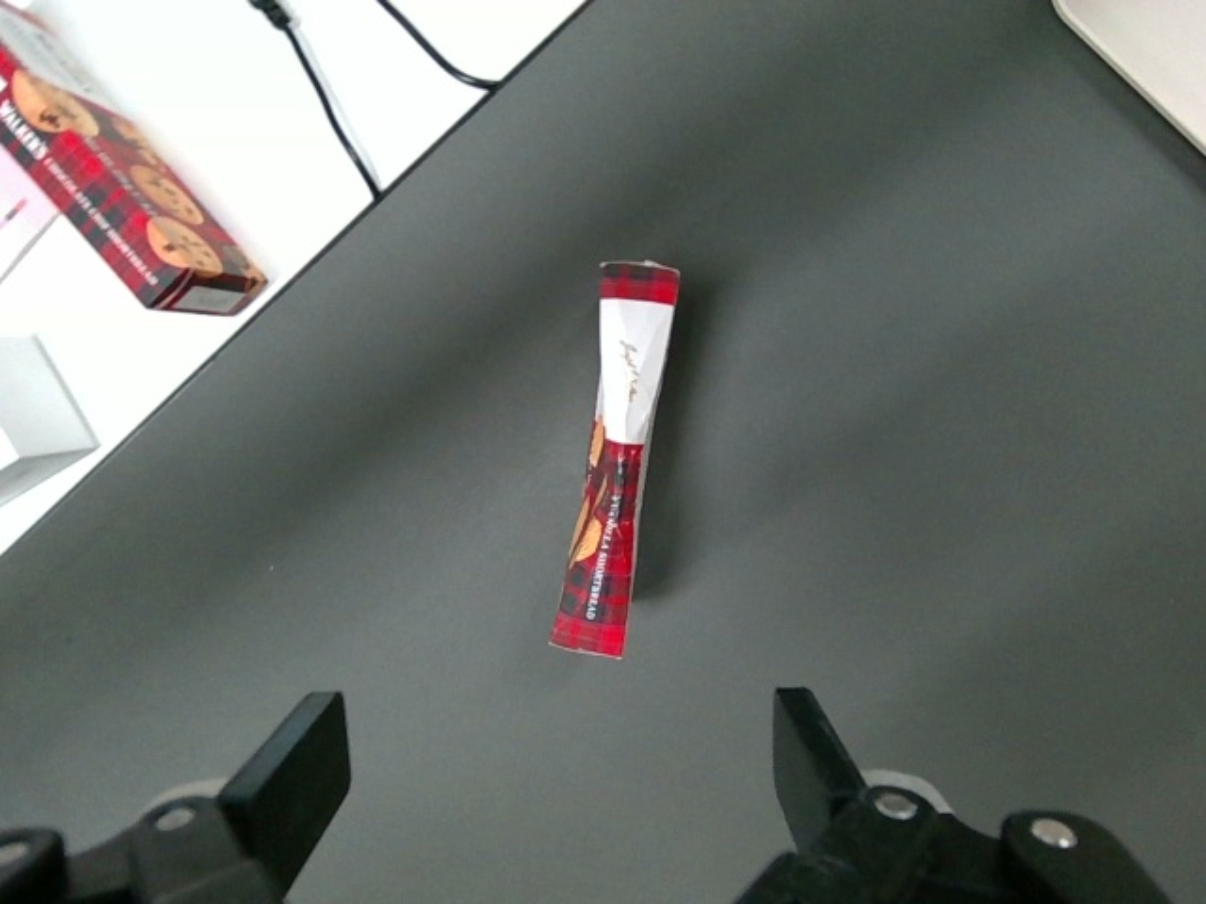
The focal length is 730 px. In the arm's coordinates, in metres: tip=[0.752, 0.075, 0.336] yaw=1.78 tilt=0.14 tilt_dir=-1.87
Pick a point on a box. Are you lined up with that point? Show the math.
Box: at (617, 462)
Where the gripper would land: (635, 518)
Offset right in the picture ≈ -0.009 m
Offset up in the picture ≈ 0.031 m
Picture right, in the arm's axes = (cos(yaw), sin(yaw)) = (cos(1.78), sin(1.78)) = (-0.208, 0.978)
Picture up, in the arm's axes = (-sin(yaw), cos(yaw)) = (-0.978, -0.208)
Move = offset right · picture right + offset up · picture up = -0.009 · (-0.208, 0.978) + 0.031 · (-0.978, -0.208) = (-0.028, -0.015) m
Target = tip + move = (0.752, 0.075) + (-0.028, -0.015) = (0.724, 0.060) m
Distance to move = √((-0.028)² + (-0.015)²) = 0.032 m
Lined up (within 0.02 m)? 0.032 ≥ 0.02, so no
